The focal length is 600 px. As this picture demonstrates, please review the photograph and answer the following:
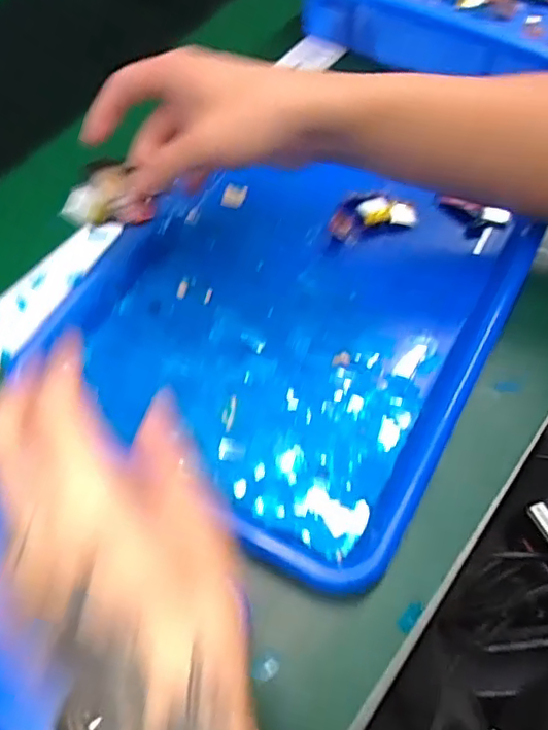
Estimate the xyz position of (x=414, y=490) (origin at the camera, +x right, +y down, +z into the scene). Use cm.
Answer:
(7.9, 7.3, 34.4)

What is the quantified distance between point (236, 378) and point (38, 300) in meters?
0.157

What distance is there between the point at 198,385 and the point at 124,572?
0.201m

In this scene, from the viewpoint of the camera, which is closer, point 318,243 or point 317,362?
point 317,362

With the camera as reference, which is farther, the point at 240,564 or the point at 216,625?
the point at 240,564

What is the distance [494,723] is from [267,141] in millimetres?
393

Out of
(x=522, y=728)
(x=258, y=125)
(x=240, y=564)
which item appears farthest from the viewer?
(x=522, y=728)

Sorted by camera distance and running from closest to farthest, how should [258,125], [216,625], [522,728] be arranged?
[216,625]
[258,125]
[522,728]

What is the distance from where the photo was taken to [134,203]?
36.7 centimetres

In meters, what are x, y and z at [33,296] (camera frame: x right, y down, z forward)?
(-0.171, -0.048, 0.415)

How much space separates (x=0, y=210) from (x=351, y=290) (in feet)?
0.930

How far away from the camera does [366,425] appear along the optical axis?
366mm

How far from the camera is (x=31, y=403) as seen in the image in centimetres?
21.2

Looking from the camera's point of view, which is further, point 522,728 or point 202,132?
point 522,728

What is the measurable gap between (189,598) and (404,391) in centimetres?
22.4

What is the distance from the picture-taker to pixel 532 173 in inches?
14.24

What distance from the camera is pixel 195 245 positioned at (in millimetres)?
439

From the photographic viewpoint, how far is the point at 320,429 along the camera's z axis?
1.193ft

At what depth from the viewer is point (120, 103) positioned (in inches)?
14.10

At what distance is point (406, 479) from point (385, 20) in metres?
0.369

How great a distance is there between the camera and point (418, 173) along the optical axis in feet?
1.198

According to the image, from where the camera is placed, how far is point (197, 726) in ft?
0.562

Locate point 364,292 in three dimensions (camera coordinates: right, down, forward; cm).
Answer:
(6.1, -4.9, 42.0)
